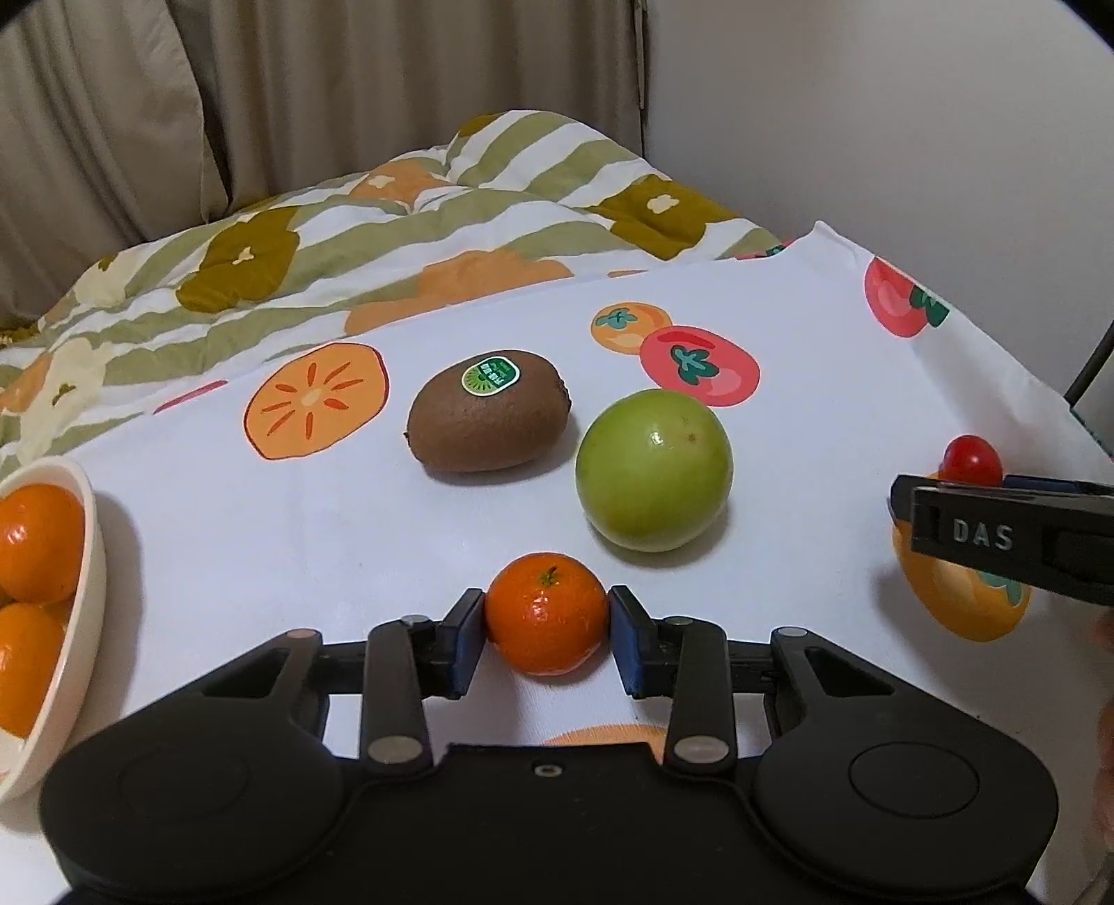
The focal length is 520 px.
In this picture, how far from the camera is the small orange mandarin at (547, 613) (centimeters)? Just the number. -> 13.4
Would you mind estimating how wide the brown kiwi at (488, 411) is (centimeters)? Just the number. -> 4.5
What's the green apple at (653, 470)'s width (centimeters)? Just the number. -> 5.3
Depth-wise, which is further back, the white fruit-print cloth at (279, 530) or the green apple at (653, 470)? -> white fruit-print cloth
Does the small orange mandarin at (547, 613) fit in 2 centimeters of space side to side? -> no
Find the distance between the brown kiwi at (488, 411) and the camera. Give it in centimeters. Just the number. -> 18.7
